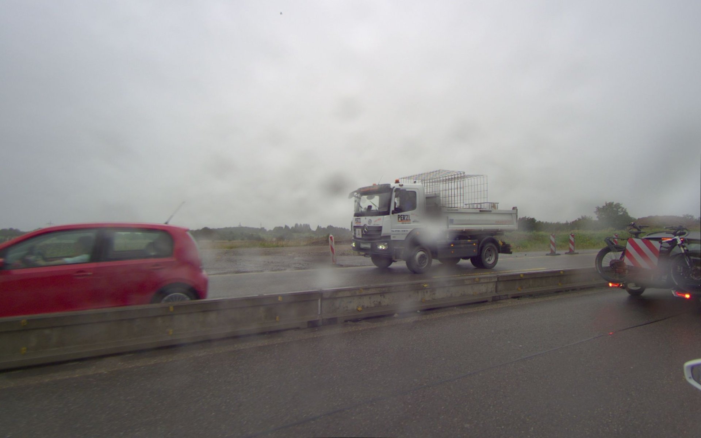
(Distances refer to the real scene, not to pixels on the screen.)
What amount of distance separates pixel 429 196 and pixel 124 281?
9.76 meters

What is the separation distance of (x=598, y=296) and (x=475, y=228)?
7479 millimetres

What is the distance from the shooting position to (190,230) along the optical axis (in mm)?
5293

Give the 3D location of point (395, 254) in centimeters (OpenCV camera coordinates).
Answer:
(160, 121, 1367)

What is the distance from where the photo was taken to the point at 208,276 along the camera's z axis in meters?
5.31

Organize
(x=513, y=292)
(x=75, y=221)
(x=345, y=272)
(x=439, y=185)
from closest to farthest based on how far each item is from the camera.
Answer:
(x=75, y=221) → (x=513, y=292) → (x=345, y=272) → (x=439, y=185)

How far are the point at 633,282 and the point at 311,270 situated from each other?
26.6ft

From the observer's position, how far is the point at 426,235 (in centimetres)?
1189

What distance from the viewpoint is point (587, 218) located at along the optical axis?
6.48m

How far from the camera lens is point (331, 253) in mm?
13942

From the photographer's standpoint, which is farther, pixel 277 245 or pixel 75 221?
pixel 277 245

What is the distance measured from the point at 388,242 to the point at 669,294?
25.1ft

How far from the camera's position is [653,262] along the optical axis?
5.76 meters

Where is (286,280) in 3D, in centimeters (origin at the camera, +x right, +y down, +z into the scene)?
(-110, 94, 592)

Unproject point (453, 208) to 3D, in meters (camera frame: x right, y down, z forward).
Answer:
(3.53, -0.42, 12.64)

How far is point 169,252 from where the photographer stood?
5.11m

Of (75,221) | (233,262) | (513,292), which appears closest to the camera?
(75,221)

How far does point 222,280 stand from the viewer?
5.41m

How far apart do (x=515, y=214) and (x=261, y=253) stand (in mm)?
11393

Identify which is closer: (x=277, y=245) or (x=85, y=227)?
(x=85, y=227)

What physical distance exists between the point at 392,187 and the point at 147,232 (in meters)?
7.96

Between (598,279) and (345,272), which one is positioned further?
(345,272)

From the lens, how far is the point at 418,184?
39.0ft
